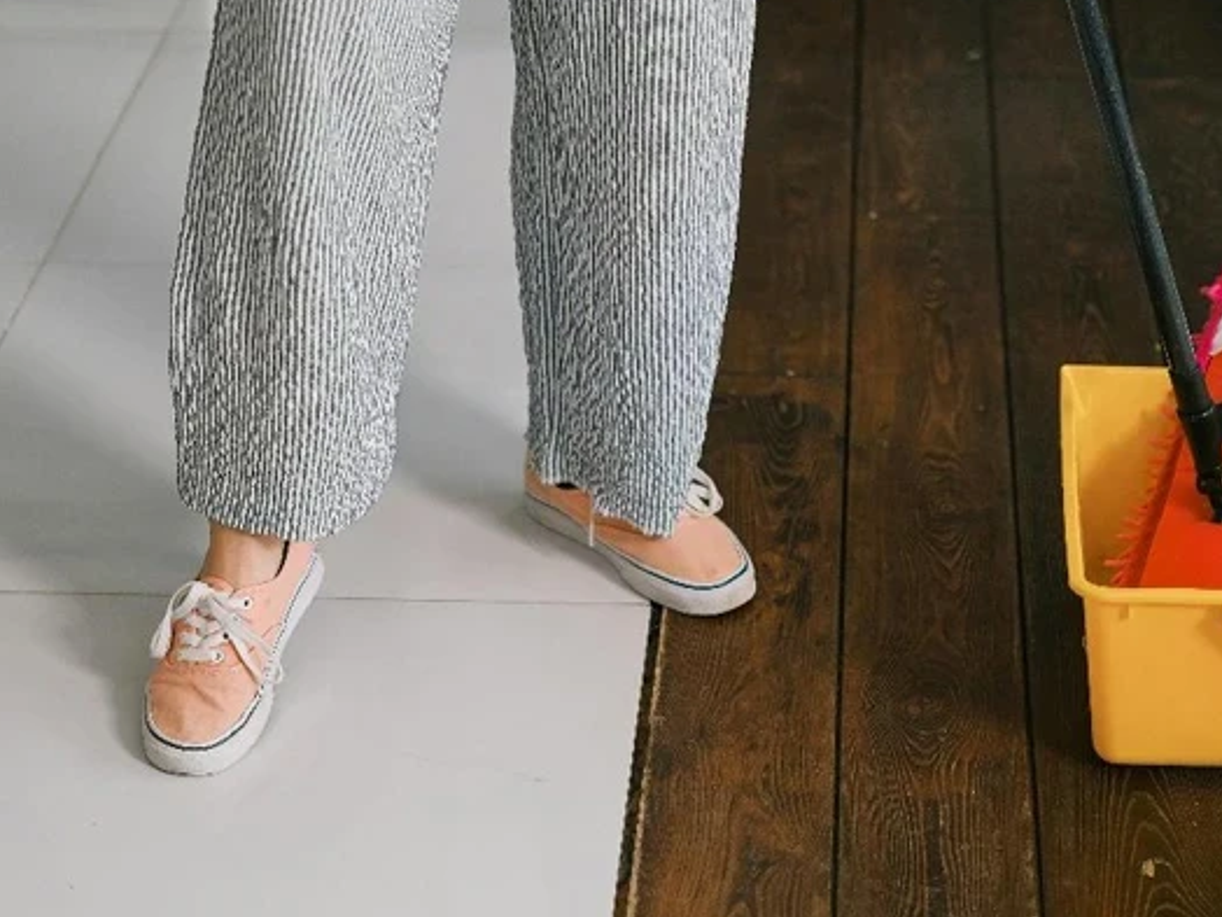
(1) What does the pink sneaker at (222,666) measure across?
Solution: 3.8 in wide.
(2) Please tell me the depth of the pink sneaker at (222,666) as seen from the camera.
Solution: Its depth is about 99.3 in.
